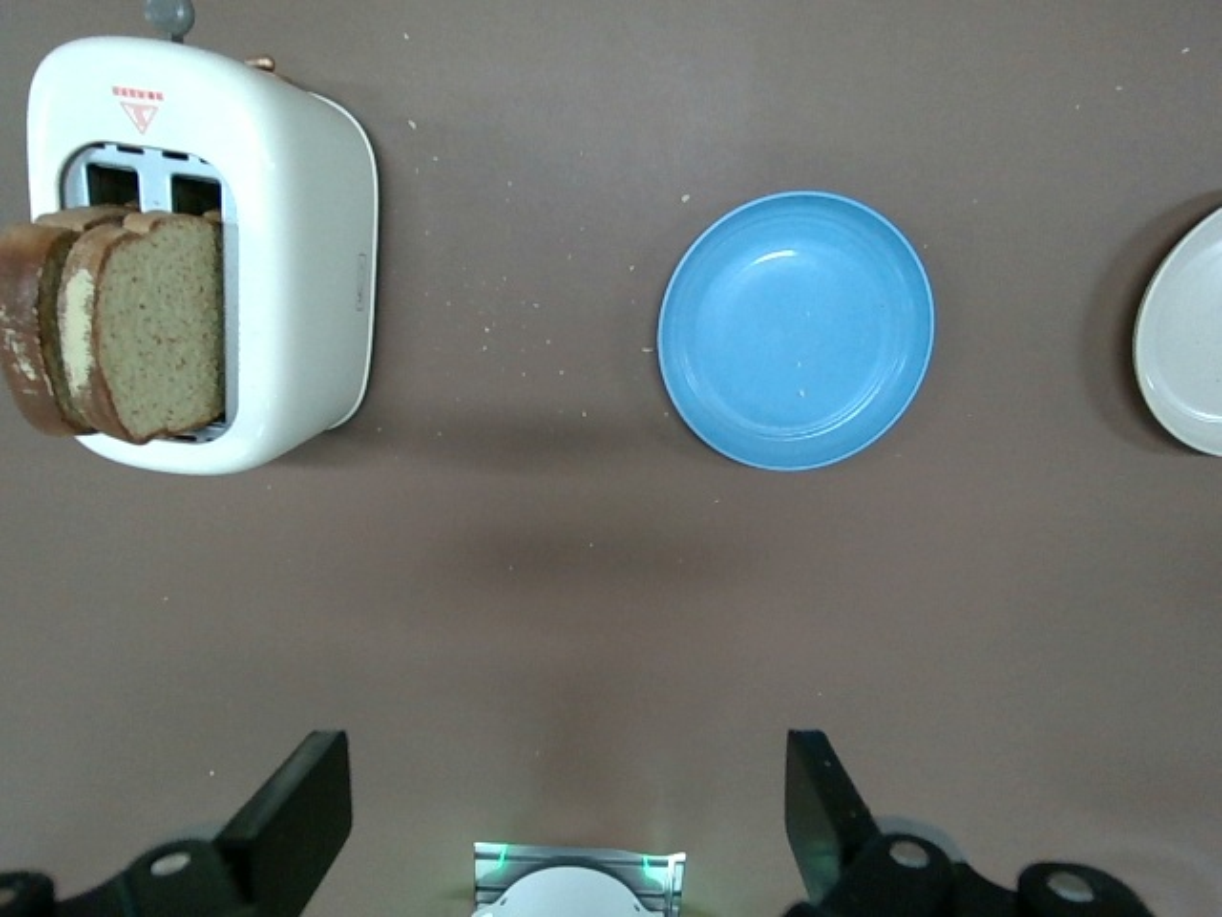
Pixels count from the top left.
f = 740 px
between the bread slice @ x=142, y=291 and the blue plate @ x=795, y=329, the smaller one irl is the bread slice.
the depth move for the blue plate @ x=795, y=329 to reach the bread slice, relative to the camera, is closer
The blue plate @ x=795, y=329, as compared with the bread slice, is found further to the right in the image.
